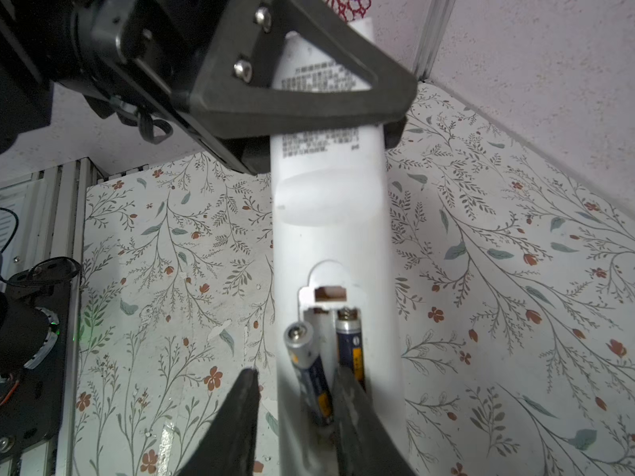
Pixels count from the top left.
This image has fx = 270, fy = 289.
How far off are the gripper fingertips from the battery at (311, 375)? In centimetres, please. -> 0.9 cm away.
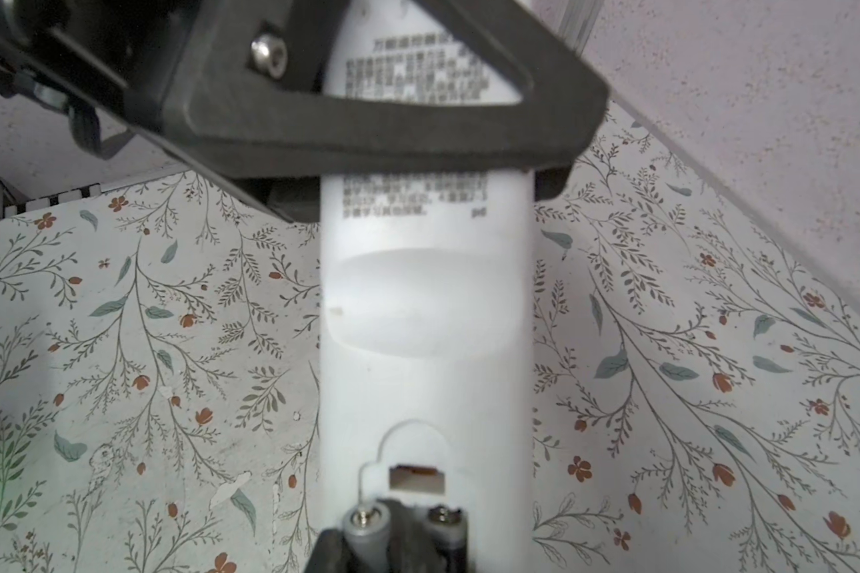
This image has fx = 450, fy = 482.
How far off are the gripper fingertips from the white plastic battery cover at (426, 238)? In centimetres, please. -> 6.4 cm away.
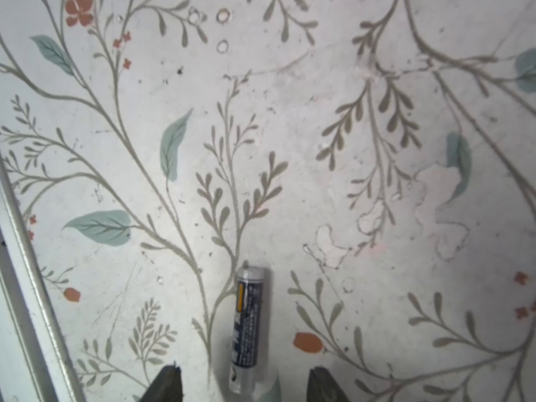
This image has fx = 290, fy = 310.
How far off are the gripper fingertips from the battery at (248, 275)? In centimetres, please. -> 3.5 cm away.
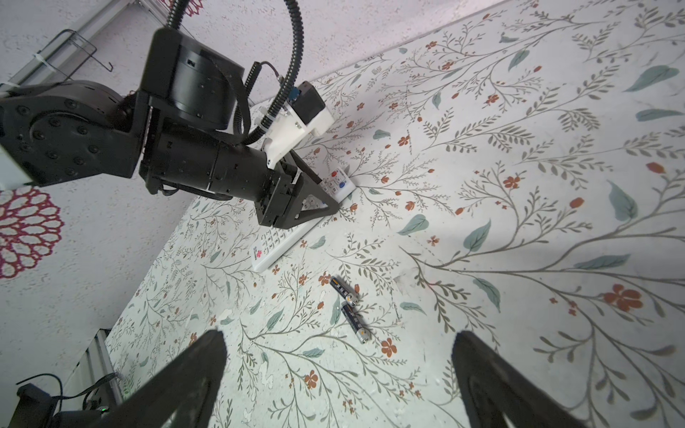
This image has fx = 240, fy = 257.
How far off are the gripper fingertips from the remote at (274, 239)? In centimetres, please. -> 27.7 cm away.
